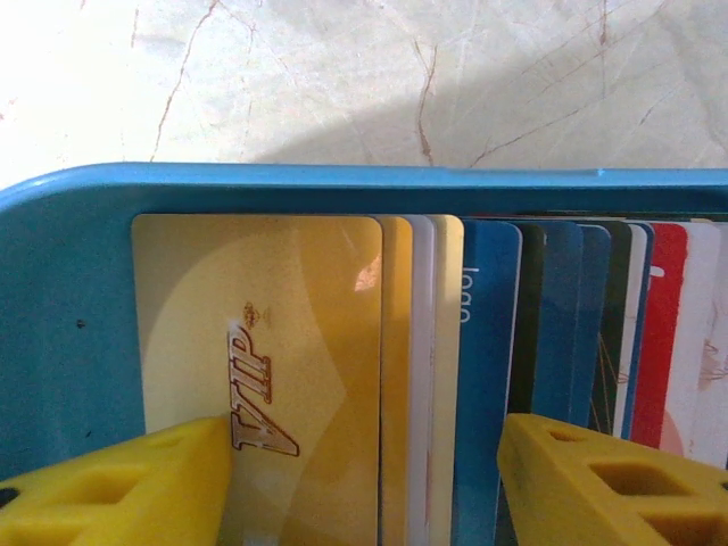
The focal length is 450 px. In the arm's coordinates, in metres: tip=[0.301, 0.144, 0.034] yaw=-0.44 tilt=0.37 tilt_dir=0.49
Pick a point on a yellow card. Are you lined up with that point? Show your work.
Yellow card: pixel (258, 307)
Spot straight below the gripper: (365, 440)
Offset right in the image ≈ -0.021 m
Offset up in the image ≈ 0.029 m
Image right, in the arm's axes = (cos(yaw), sin(yaw)) = (cos(-0.44), sin(-0.44)) = (0.905, -0.426)
Image up, in the arm's axes = (-sin(yaw), cos(yaw)) = (0.426, 0.905)
Move = offset right × image right + offset up × image up = -0.021 × (0.905, -0.426) + 0.029 × (0.426, 0.905) = (-0.007, 0.035) m
New position = tip + move = (0.301, 0.144) + (-0.007, 0.035) = (0.294, 0.179) m
Distance to move = √((-0.007)² + 0.035²) = 0.036 m
Lined up (within 0.02 m)? 0.036 ≥ 0.02, so no
